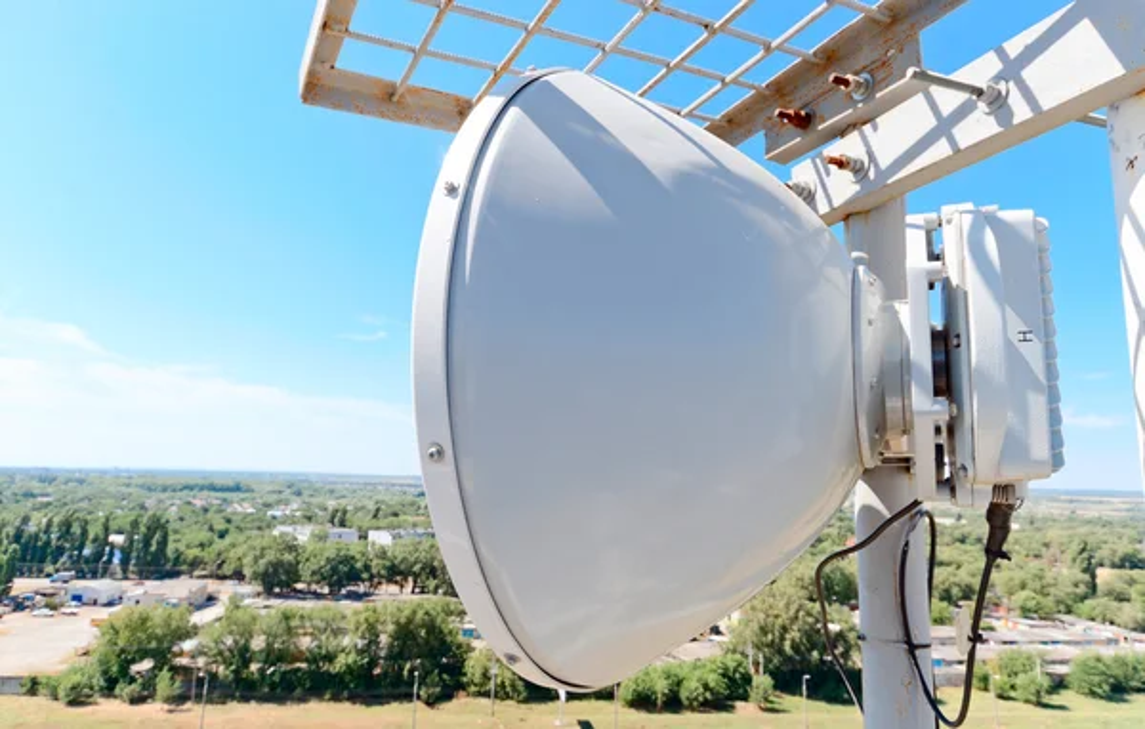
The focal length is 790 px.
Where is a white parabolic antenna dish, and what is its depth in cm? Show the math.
Location: (621, 374)
Edge pixels: (603, 83), (632, 666)
Span in the image = √((632 - 603)² + (666 - 83)²) = 584 px
True span ≈ 60.0 cm
Depth = focal length · true span / span in the image = 790 · 60.0 / 584 = 81.2 cm
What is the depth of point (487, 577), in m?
0.78
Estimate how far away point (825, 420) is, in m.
0.88
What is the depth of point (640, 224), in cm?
82.0
